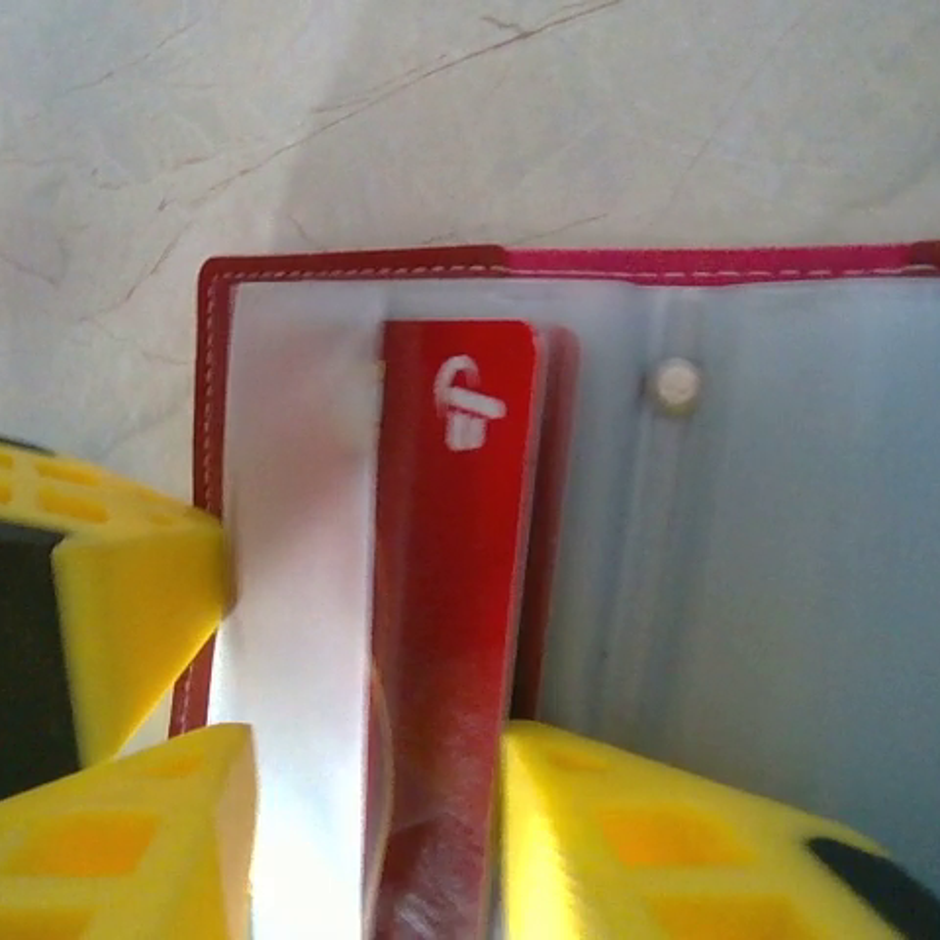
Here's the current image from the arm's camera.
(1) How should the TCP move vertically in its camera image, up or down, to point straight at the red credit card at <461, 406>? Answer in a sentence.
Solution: Move up in the image.
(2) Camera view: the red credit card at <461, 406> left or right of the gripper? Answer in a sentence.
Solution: That's right.
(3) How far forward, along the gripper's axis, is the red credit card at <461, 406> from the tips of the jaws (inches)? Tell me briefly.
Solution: About 0.7 inches along the axis.
